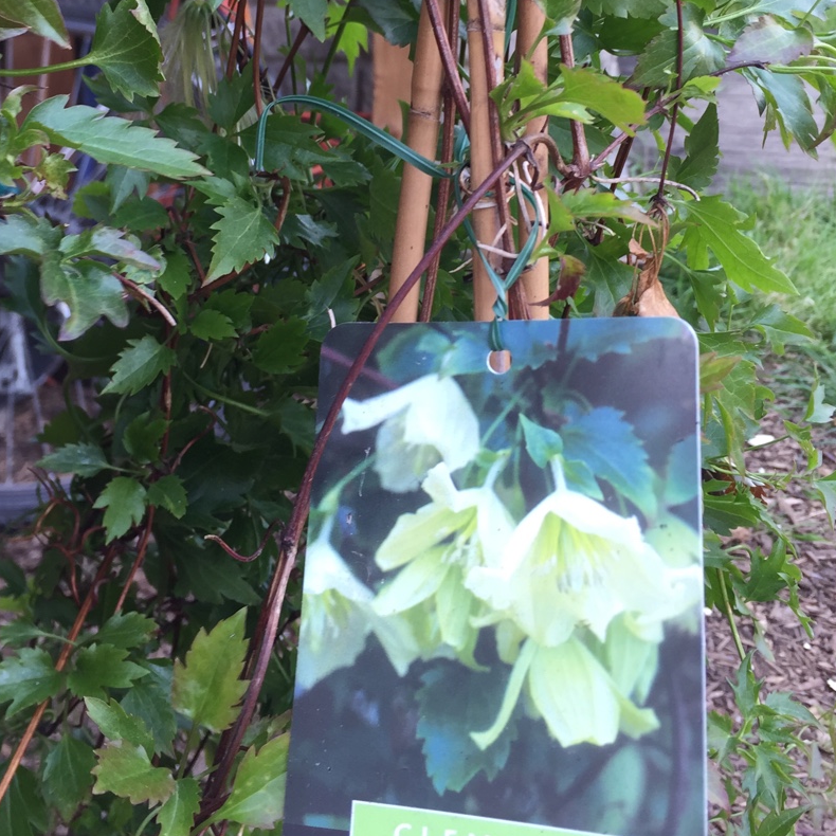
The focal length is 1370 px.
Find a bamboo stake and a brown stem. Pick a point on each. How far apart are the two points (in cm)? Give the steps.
Bamboo stake: at (484, 34), depth ≈ 37.5 cm
Brown stem: at (302, 501), depth ≈ 39.0 cm
Gap across the image ≈ 13.9 cm
Depth gap = 39.0 − 37.5 = 1.5 cm
Total distance = √(gap across the image² + depth gap²) = √(13.9² + 1.5²) = 14.0 cm
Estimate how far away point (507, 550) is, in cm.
36.6
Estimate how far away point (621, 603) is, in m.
0.358
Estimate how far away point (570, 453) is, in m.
0.366
